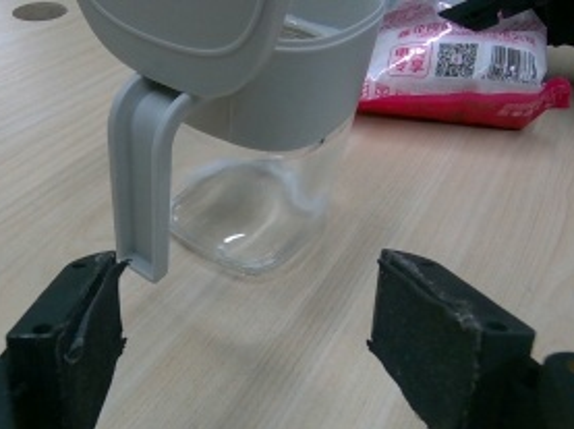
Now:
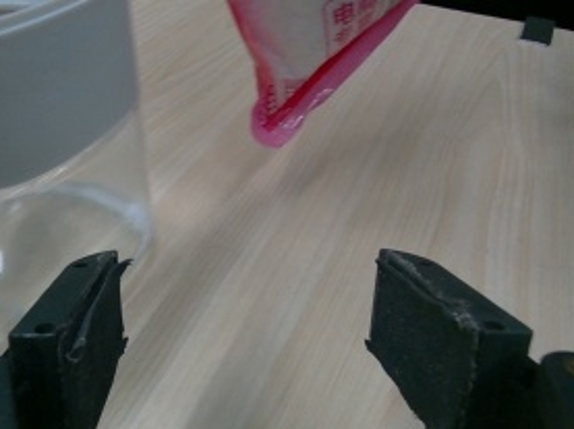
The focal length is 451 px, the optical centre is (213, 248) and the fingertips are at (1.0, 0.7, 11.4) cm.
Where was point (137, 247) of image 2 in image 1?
[308, 222]
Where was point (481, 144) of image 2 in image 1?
out of view
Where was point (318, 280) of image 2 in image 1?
[462, 261]
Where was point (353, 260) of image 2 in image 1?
[490, 247]
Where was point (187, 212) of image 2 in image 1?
[345, 197]
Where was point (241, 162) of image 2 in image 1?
[385, 162]
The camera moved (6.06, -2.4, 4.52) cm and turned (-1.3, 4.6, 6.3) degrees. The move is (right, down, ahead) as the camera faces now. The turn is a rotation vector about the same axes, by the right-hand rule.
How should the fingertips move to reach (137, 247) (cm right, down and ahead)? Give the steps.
In image 1: (308, 222)
Lens distortion: small
Without the rotation = (308, 222) rotated by (1.3, -4.6, -6.3) degrees = (267, 204)
Parallax in x = 267 − 137 = 130 px
Pixels from centre = 267 − 213 = 54 px
Depth = (focal length × move right − pixels from centre × move ahead) ÷ parallax = (451 × 6.06 − 54 × 4.52) ÷ 130 = (2733.06 − 244.08) ÷ 130 = 2488.98 ÷ 130 = 19.1 cm
Right of the camera = (x − centre x) × depth ÷ focal length = (137 − 213) × 19.1 ÷ 451 = -3.2 cm
Down from the camera = (y − centre y) × depth ÷ focal length = (247 − 248) × 19.1 ÷ 451 = 0.0 cm
From the fingertips = (right, down, depth) − fingertips = (-3.2, 0.0, 19.1) − (1.0, 0.7, 11.4) = (-4.2, -0.7, 7.7) cm
Would the fingertips close on that exact spot? no
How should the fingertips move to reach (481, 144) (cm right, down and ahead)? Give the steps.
In image 1: out of view, so can't triangulate
Estimated depth ≈ 24.9 cm
Right of the camera = (x − centre x) × depth ÷ focal length = (481 − 213) × 24.9 ÷ 451 = 14.8 cm
Down from the camera = (y − centre y) × depth ÷ focal length = (144 − 248) × 24.9 ÷ 451 = -5.7 cm
From the fingertips = (right, down, depth) − fingertips = (14.8, -5.7, 24.9) − (1.0, 0.7, 11.4) = (13.8, -6.4, 13.5) cm
Would the fingertips close on that exact spot? no
